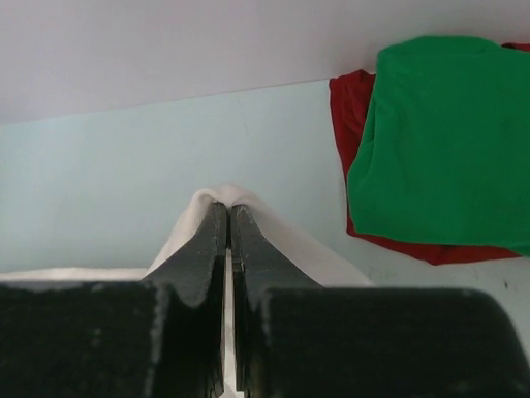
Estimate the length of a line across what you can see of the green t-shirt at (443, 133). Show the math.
Physical size ≈ 20.5 cm
Opposite edges: (443, 36), (443, 263)
Size in the image = 263 - 36 = 227 px
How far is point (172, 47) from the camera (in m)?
0.463
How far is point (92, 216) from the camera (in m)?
0.515
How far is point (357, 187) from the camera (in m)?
0.314
